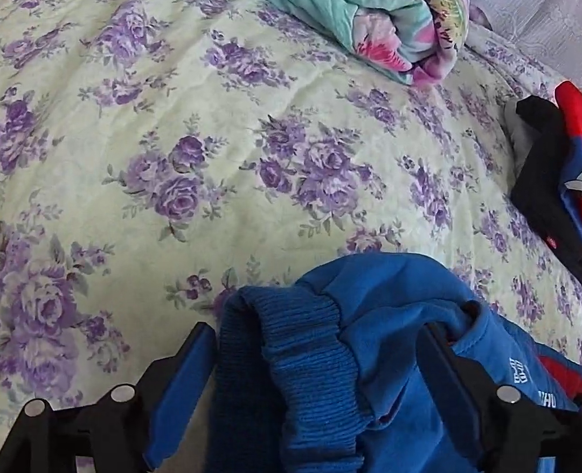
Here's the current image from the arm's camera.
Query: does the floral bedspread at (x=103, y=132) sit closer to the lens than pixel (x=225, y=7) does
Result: yep
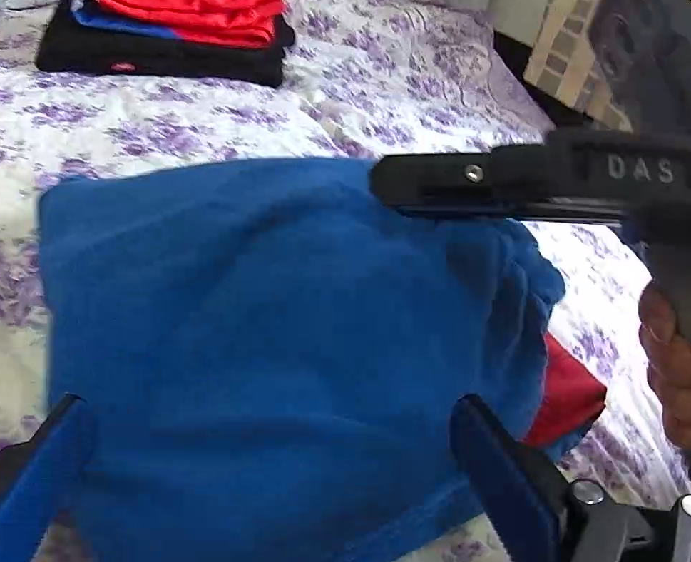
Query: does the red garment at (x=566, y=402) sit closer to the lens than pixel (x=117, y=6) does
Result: yep
